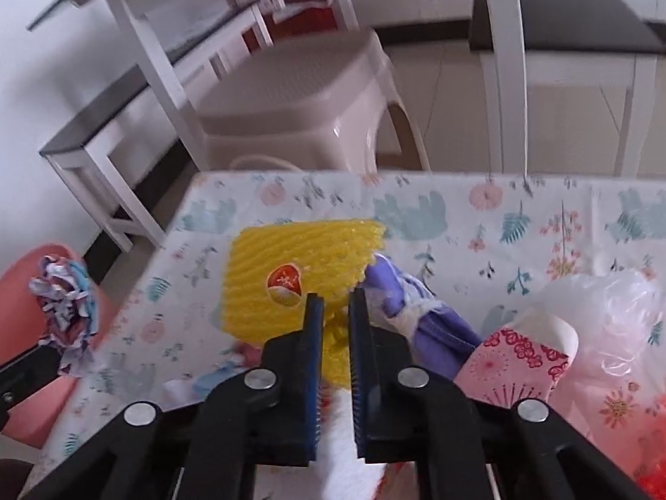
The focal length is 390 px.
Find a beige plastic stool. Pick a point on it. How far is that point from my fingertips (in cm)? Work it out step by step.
Where the fingertips would meet: at (335, 310), depth ≈ 12.9 cm
Beige plastic stool: at (305, 103), depth ≈ 49.7 cm
Ahead = object depth − fingertip depth = 49.7 − 12.9 = 36.8 cm
Right of the fingertips ≈ -3.6 cm
Down from the fingertips ≈ -16.5 cm
Total distance = √(ahead² + right² + down²) = √(36.8² + (-3.6)² + (-16.5)²) = 40.5 cm
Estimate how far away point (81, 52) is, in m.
1.013
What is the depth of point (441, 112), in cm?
124.6
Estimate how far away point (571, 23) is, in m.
0.497
